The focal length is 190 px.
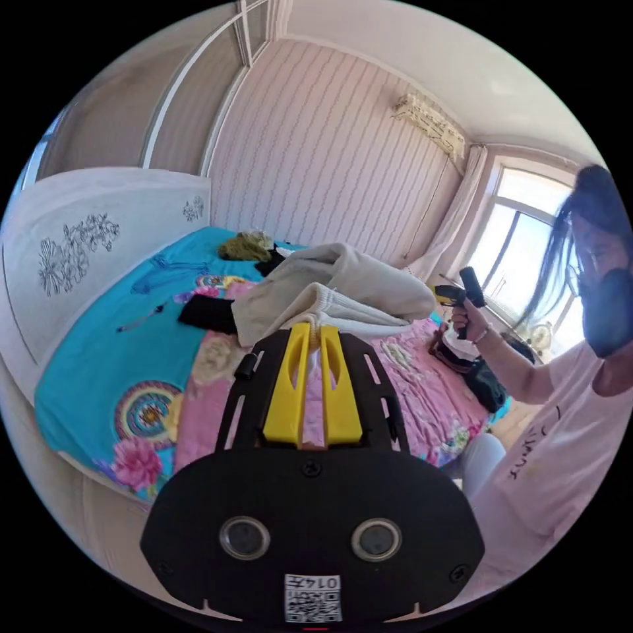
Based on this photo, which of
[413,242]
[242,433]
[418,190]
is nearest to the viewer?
[242,433]

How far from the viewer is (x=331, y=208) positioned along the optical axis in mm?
1806

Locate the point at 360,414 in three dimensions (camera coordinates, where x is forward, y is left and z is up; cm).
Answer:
(6.8, -1.6, -3.7)

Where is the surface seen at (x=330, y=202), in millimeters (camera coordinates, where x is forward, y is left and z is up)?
(1760, -115, 1303)

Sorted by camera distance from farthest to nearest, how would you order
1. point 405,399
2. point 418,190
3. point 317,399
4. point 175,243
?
point 418,190 > point 175,243 > point 405,399 > point 317,399

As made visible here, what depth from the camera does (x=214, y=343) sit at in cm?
53.4

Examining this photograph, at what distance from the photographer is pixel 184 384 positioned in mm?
385

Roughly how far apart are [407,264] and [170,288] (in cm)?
265.1

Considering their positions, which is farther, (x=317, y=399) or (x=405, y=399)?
(x=405, y=399)

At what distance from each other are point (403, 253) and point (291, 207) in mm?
1586

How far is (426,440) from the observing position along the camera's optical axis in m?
0.484

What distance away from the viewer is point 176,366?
0.414 metres

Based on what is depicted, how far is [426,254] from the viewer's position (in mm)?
2187

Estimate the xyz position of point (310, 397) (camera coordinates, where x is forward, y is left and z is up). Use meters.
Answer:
(0.488, 0.025, -0.208)

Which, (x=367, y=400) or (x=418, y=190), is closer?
(x=367, y=400)

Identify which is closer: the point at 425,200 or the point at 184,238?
the point at 184,238

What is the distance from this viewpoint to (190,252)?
1002mm

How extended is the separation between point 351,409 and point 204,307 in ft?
2.384

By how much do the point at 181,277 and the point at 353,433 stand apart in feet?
3.394

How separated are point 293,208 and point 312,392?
6.197 feet

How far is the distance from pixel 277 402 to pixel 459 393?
1.031 metres

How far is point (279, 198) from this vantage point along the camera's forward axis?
164.7cm

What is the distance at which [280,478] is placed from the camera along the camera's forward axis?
0.140ft
